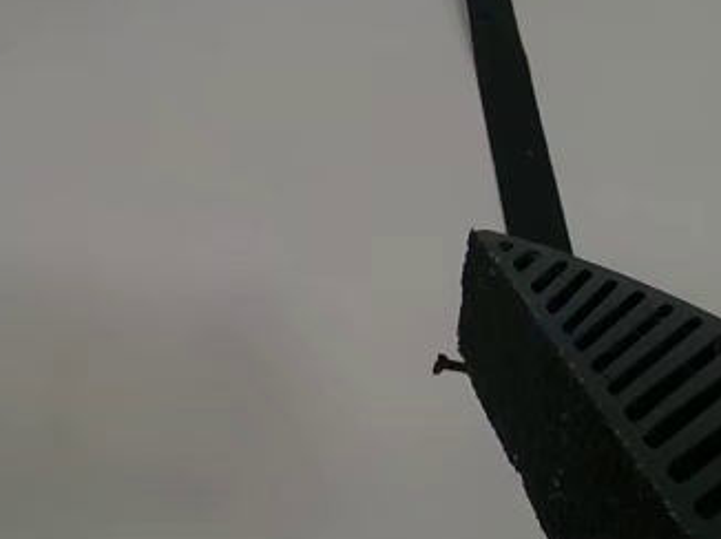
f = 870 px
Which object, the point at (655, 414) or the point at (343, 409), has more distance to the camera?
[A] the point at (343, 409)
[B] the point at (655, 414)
[A] the point at (343, 409)
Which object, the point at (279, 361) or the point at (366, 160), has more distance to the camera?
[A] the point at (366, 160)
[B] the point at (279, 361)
[A] the point at (366, 160)
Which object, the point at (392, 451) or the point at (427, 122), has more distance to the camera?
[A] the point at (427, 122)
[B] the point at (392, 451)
[A] the point at (427, 122)
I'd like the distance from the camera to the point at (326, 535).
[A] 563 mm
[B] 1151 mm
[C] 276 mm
[C] 276 mm
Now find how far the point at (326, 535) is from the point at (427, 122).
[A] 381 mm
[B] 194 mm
[B] 194 mm
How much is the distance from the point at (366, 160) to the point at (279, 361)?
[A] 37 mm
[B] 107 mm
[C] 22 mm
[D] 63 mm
[B] 107 mm
